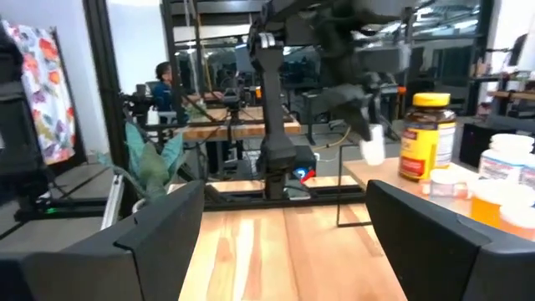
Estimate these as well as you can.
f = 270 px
Swinging the camera left or right would put the white cap at pixel x=517, y=214 farther from the centre of view. Which is it? -> Left
After a quarter turn clockwise of the image, which of the white cap at pixel x=517, y=214 or the small white bottle at pixel x=504, y=159 lies closer to the left edge? -> The white cap
Should a stitched panorama frame go on the left or right edge to reveal more space on the small white bottle at pixel x=504, y=159's side of the gripper? -> Right
